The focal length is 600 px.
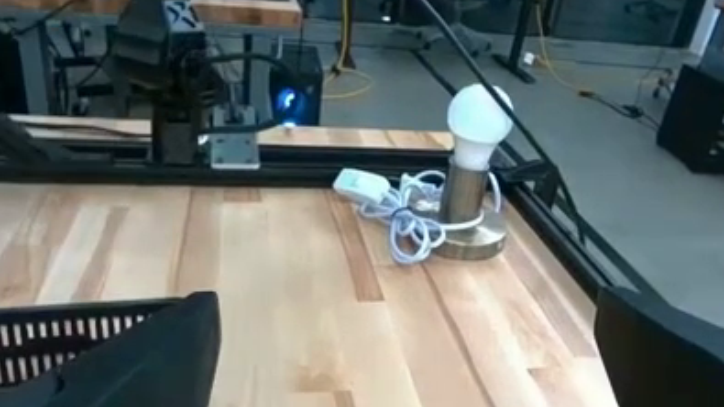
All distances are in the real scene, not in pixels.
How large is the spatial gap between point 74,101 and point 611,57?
4095 millimetres

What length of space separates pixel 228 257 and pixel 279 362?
13.8 centimetres

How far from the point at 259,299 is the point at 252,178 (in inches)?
8.16

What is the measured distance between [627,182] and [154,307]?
10.149ft

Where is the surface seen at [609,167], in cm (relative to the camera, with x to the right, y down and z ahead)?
(133.6, -19.2, 322.6)

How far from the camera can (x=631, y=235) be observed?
2.54m

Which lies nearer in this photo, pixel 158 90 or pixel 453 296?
pixel 453 296

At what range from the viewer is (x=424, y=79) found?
13.283ft

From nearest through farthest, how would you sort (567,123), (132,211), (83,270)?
(83,270)
(132,211)
(567,123)

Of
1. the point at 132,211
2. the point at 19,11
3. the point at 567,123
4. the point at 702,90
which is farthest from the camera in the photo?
the point at 567,123

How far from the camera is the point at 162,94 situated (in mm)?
589

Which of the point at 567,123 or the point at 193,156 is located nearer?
the point at 193,156

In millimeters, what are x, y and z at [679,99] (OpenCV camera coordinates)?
(1839, -600, 3462)

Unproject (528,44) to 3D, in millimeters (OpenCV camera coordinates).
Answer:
(1279, -1213, 4622)

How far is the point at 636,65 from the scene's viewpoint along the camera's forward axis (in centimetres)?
467.3

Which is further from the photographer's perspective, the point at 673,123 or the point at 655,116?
the point at 655,116

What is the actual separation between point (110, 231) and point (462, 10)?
4294mm

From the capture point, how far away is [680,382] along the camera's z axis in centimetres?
8.3

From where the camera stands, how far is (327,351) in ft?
1.40

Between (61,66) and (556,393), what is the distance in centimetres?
166.3

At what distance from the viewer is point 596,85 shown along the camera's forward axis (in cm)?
447.5

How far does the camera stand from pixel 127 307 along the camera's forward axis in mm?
362

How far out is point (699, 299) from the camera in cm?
215.2
